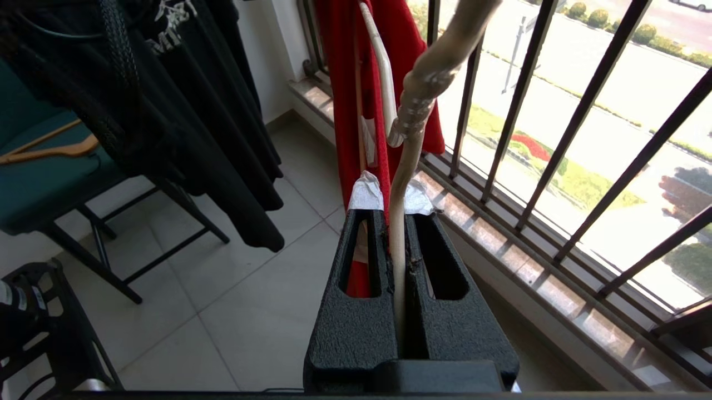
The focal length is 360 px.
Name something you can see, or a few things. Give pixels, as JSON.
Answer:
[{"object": "teal chair", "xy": [44, 183]}, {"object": "tan wooden hanger", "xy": [50, 151]}]

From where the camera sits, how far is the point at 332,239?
4.514 ft
